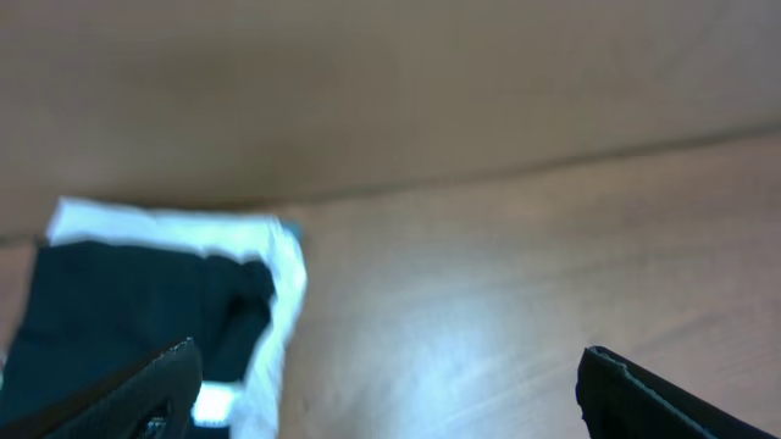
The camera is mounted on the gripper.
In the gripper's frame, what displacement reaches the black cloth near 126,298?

Move the gripper 22.2 cm to the left, 13.1 cm down and 19.5 cm forward.

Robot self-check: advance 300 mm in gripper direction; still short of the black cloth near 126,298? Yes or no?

no

